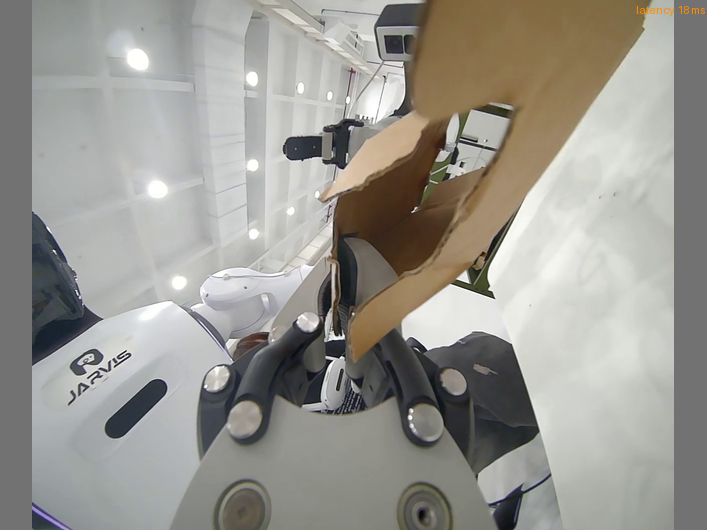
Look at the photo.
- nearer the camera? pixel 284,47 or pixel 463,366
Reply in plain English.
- Between pixel 284,47 and pixel 463,366, the one closer to the camera is pixel 463,366.
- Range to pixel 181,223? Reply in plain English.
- Pixel 181,223 appears at a camera distance of 3.77 m.
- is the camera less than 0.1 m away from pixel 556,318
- No.
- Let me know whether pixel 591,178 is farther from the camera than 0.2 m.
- Yes.
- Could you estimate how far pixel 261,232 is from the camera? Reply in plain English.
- From the viewpoint of this photo, pixel 261,232 is 4.90 m away.
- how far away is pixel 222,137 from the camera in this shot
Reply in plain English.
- Seen from the camera, pixel 222,137 lies at a depth of 3.62 m.
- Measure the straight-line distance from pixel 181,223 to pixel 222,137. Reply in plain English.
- The direct distance between pixel 181,223 and pixel 222,137 works out to 1.50 m.
